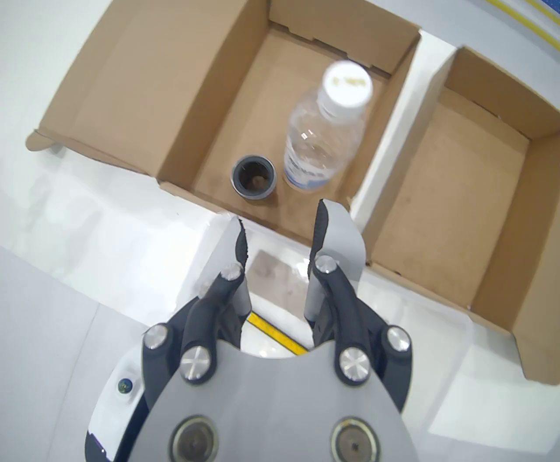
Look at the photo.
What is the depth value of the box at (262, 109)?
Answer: Somewhere near 0.304 m.
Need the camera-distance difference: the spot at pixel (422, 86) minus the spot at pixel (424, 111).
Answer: Estimated 0.043 m.
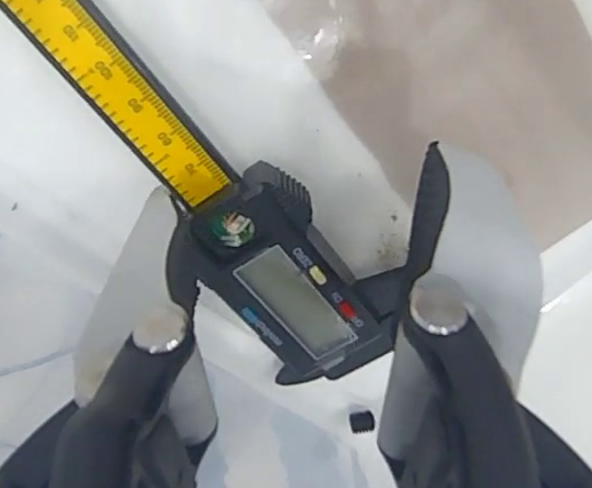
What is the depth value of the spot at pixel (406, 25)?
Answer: Somewhere near 0.126 m.
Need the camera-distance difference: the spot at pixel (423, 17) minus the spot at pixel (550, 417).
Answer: Estimated -0.087 m.
